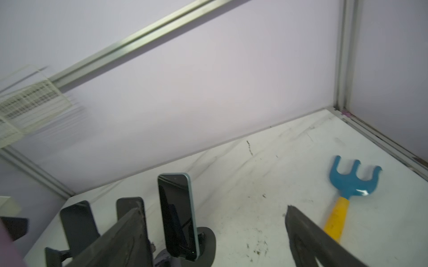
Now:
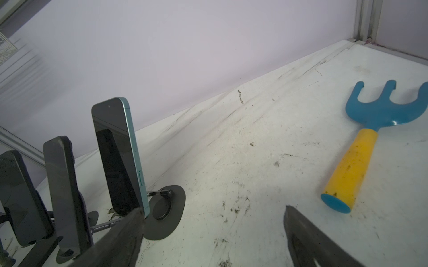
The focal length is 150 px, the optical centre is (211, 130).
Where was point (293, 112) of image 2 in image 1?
[293, 171]
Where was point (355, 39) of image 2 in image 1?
[334, 108]
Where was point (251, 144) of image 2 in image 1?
[263, 196]
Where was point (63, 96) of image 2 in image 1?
[95, 136]
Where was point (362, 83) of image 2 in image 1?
[339, 157]
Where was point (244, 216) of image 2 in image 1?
[264, 257]
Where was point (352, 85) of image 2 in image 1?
[333, 155]
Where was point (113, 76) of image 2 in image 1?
[142, 123]
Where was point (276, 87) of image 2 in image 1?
[278, 145]
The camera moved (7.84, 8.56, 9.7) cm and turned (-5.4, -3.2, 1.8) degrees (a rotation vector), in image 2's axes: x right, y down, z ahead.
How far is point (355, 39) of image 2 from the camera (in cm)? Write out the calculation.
Match in image 1: (334, 108)
Lens distortion: small, but non-square pixels can throw off triangulation
Estimated depth ≈ 38.6 cm
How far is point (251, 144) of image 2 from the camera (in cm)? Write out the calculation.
Match in image 1: (263, 196)
Lens distortion: small, but non-square pixels can throw off triangulation
Estimated depth ≈ 27.0 cm
